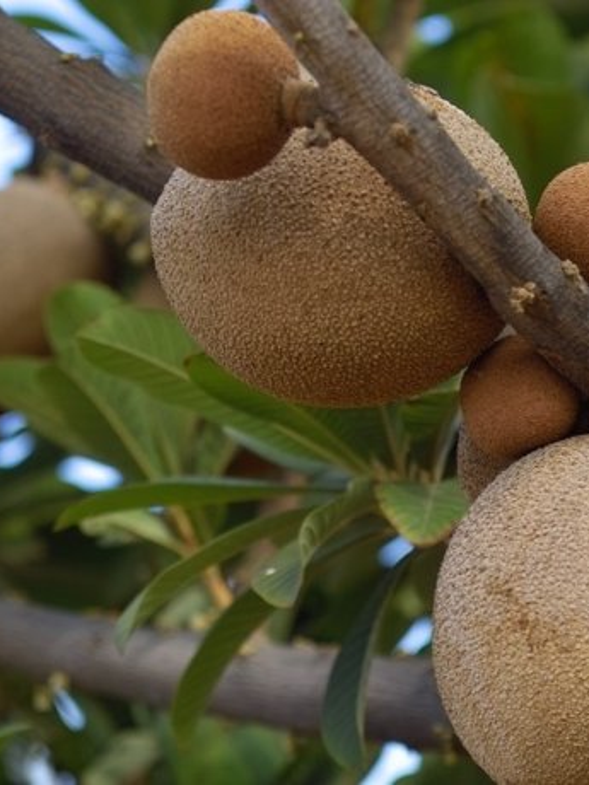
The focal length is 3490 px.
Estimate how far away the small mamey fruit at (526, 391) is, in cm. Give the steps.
Edges: (479, 357), (562, 439)
Physical span: about 4.2 cm
Span in the image = sqrt((562 - 479)^2 + (439 - 357)^2) = 117 px
Distance from the camera = focal length * physical span / span in the image = 3490 * 4.2 / 117 = 125.3 cm
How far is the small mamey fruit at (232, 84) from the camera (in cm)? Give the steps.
Edges: (222, 10), (222, 180)
Physical span: about 5.7 cm
Span in the image = 180 - 10 = 170 px
Distance from the camera = focal length * physical span / span in the image = 3490 * 5.7 / 170 = 117.0 cm
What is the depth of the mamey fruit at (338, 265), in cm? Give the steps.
Edges: (179, 321), (527, 198)
Physical span: about 13.2 cm
Span in the image = sqrt((527 - 179)^2 + (321 - 198)^2) = 369 px
Distance from the camera = focal length * physical span / span in the image = 3490 * 13.2 / 369 = 124.8 cm
